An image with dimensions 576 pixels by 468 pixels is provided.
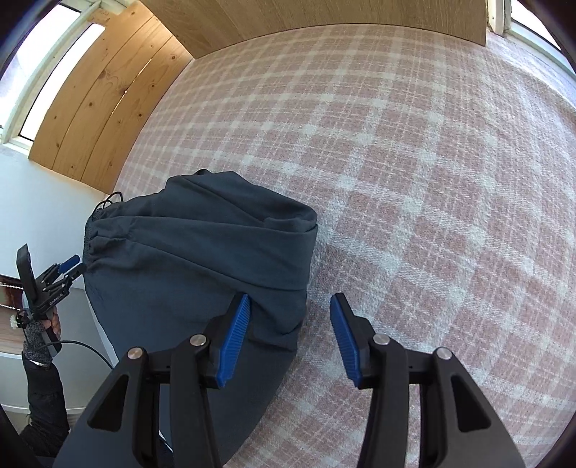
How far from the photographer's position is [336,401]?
0.150 m

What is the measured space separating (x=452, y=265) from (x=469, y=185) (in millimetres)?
69

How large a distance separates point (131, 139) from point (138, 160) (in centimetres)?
11.9

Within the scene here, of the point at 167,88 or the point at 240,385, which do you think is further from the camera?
the point at 167,88

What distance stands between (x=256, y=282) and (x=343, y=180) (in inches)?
4.41

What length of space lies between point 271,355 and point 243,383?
0.034 meters

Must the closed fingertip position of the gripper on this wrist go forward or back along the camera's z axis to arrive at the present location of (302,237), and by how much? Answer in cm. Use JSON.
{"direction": "forward", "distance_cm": 3.0}

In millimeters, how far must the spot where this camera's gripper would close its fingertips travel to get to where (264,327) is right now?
42

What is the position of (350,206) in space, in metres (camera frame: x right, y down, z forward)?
(0.051, -0.029, 0.178)

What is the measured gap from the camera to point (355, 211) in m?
0.176

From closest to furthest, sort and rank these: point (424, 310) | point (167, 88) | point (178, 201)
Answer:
point (424, 310)
point (178, 201)
point (167, 88)

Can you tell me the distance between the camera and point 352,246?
17.2 centimetres

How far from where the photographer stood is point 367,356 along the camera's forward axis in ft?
0.228

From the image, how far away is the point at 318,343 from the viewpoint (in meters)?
0.168

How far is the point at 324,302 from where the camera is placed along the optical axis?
0.568 feet

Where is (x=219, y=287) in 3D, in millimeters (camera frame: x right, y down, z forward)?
(-57, 38, 173)

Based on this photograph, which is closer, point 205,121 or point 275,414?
point 275,414

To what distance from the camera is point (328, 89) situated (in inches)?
8.31

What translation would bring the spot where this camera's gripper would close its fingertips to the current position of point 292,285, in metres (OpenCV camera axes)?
(0.002, -0.004, 0.029)

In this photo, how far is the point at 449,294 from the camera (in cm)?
13.1

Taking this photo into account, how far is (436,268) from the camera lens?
0.139m

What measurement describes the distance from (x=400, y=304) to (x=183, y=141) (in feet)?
1.244

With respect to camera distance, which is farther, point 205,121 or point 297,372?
point 205,121

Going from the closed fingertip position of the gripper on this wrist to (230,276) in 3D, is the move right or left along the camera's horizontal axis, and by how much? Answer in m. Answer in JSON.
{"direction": "left", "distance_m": 0.047}

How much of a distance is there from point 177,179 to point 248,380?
0.232m

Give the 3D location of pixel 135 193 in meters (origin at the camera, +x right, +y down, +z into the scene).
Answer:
(-0.314, -0.098, 0.369)

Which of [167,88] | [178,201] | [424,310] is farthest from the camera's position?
[167,88]
